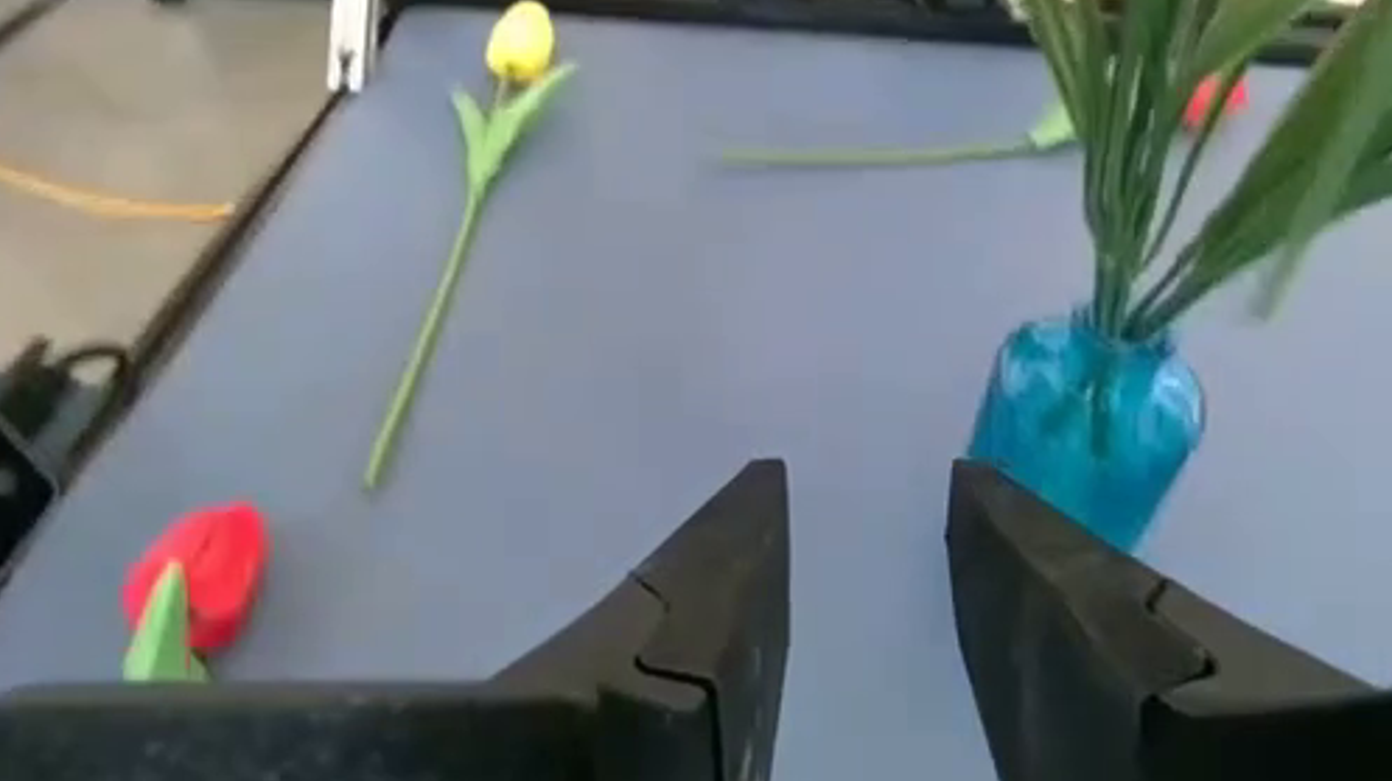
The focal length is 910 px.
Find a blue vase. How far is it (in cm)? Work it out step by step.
Pixel: (1085, 424)
Edges: (999, 355), (1184, 466)
Size in the image = √((1184 - 999)² + (466 - 355)²) = 216 px
True size ≈ 6.2 cm
Distance from the camera = focal length · true size / size in the image = 910 · 6.2 / 216 = 26.1 cm
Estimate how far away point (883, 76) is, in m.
0.565
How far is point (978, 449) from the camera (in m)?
0.297
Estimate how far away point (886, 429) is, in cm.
36.4
